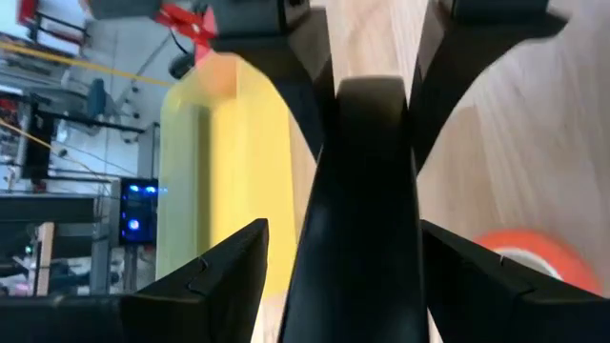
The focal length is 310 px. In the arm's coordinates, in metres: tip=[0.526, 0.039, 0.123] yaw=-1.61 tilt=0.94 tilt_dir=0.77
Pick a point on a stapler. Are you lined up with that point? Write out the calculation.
Stapler: pixel (367, 191)
Where the gripper would land, going straight down: (460, 238)
Error right in the image ≈ 0.020 m (measured in the arm's xy plane; from this camera angle, the point appears left of the landing spot)
Error up in the image ≈ 0.010 m
Image right, in the arm's axes = (cos(yaw), sin(yaw)) = (cos(-1.61), sin(-1.61)) = (-0.039, -0.999)
Image up, in the arm's axes = (-sin(yaw), cos(yaw)) = (0.999, -0.039)
Move = error right * image right + error up * image up = 0.020 * (-0.039, -0.999) + 0.010 * (0.999, -0.039) = (0.009, -0.020) m
Goal = tip + move = (0.526, 0.039) + (0.009, -0.020) = (0.535, 0.019) m
Distance to move = sqrt(0.009^2 + (-0.020)^2) = 0.022 m
Lined up (within 0.02 m)? 0.022 >= 0.02, so no
